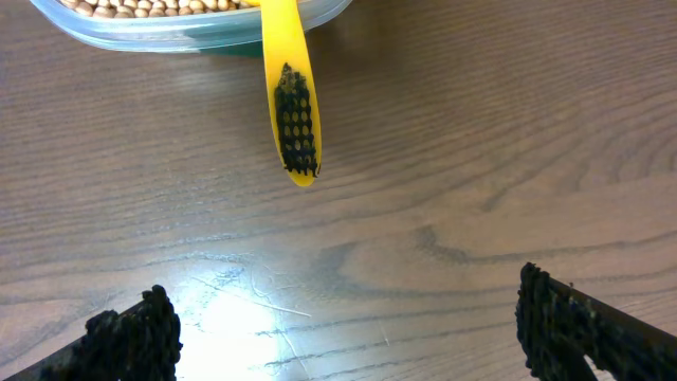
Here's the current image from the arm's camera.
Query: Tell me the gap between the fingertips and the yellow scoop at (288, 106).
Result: 0.097 meters
